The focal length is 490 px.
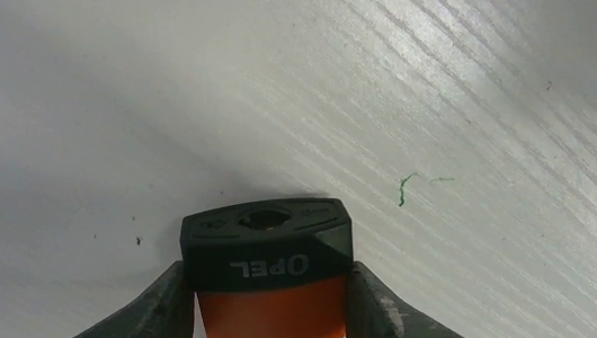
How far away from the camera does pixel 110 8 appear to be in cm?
12.4

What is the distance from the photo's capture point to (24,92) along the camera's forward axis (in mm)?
127

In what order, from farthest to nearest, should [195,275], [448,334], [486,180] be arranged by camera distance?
[486,180], [195,275], [448,334]

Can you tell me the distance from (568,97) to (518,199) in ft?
0.106

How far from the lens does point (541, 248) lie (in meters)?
0.157

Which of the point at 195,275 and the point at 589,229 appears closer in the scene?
the point at 195,275

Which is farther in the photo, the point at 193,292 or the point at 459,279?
the point at 459,279

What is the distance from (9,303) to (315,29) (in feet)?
0.403

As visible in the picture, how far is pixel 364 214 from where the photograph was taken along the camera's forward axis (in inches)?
5.80

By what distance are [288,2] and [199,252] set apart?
0.068 m

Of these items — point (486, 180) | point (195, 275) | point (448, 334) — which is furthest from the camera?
point (486, 180)

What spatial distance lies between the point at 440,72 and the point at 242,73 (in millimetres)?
54

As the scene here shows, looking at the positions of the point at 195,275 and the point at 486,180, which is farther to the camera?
the point at 486,180

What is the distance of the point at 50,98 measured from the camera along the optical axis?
129 mm

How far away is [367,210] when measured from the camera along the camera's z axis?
147 mm

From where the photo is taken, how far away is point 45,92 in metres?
0.128

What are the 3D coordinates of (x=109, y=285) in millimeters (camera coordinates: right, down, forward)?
(-58, 36, 145)

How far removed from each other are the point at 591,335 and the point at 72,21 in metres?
0.192

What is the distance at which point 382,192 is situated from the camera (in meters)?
0.146

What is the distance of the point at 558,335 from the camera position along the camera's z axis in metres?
0.168

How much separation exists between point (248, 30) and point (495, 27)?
6.6 cm

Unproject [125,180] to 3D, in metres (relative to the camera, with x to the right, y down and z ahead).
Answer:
(-0.049, 0.003, 0.137)

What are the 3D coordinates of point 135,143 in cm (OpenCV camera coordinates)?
(-4.5, -0.7, 13.4)
